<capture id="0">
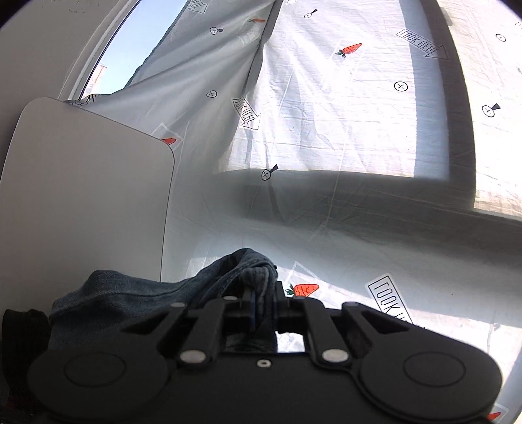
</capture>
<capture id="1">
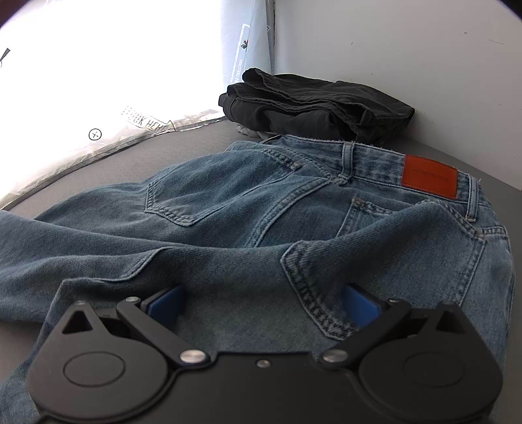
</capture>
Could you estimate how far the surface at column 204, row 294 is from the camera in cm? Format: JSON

{"value_cm": 13.0}

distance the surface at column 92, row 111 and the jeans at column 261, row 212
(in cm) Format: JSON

{"value_cm": 44.0}

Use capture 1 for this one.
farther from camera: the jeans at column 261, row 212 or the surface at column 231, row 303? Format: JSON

{"value": "jeans at column 261, row 212"}

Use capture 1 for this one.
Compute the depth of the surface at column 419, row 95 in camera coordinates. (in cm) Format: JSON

{"value_cm": 38.9}

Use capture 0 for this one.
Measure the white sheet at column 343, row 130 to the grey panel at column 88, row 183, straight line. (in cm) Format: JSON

{"value_cm": 51.8}

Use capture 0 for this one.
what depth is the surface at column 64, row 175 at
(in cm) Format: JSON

{"value_cm": 30.0}

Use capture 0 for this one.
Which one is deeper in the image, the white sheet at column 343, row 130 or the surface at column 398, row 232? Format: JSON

{"value": "white sheet at column 343, row 130"}

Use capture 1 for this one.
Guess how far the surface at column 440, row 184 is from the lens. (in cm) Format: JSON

{"value_cm": 20.3}

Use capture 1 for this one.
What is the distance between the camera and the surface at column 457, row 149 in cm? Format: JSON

{"value_cm": 38.0}

